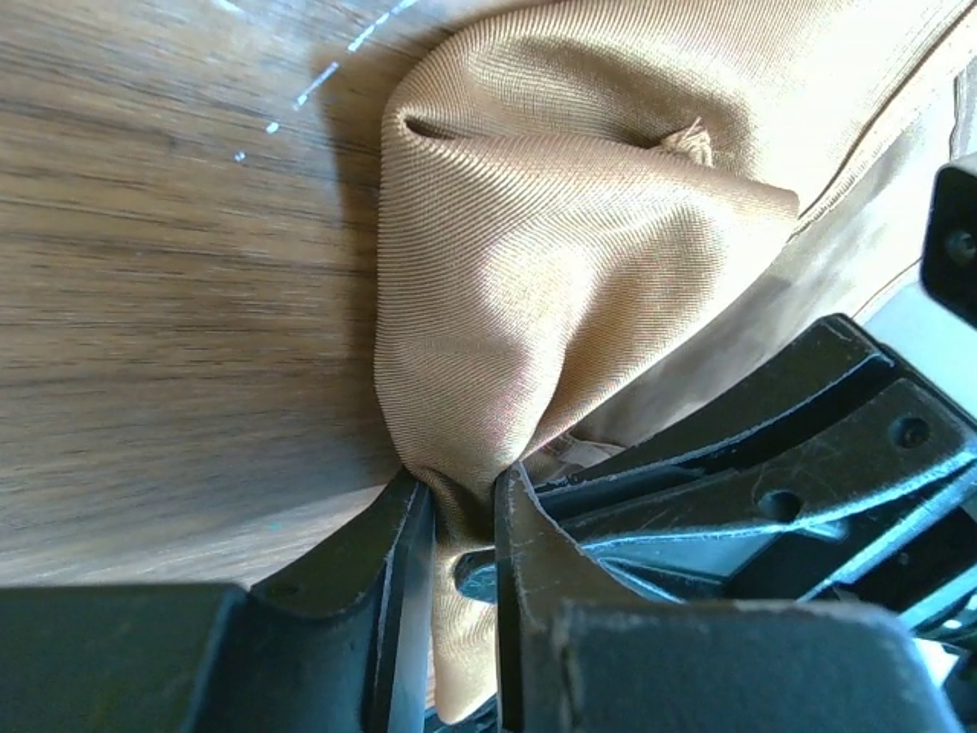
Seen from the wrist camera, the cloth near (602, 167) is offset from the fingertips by 1 inch to the right.
